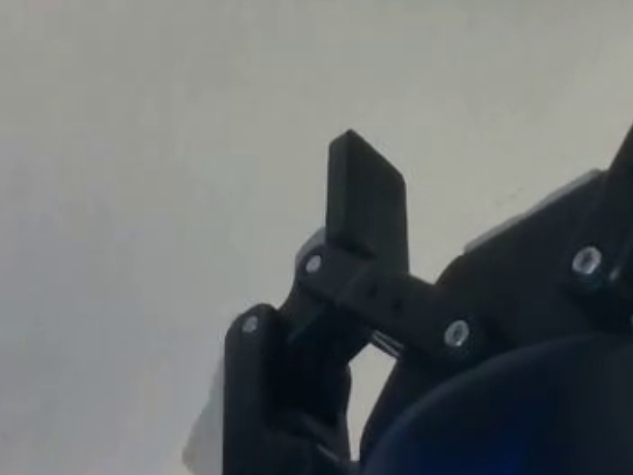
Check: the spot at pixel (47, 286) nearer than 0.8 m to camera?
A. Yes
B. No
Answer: A
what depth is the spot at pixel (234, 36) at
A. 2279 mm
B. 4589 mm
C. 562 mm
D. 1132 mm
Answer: C
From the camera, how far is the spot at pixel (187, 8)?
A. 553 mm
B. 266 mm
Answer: A
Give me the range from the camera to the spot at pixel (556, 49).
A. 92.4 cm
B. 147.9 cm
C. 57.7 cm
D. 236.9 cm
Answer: C
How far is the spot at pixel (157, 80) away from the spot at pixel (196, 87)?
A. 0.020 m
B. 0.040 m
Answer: A
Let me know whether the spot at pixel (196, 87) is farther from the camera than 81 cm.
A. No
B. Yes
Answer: A
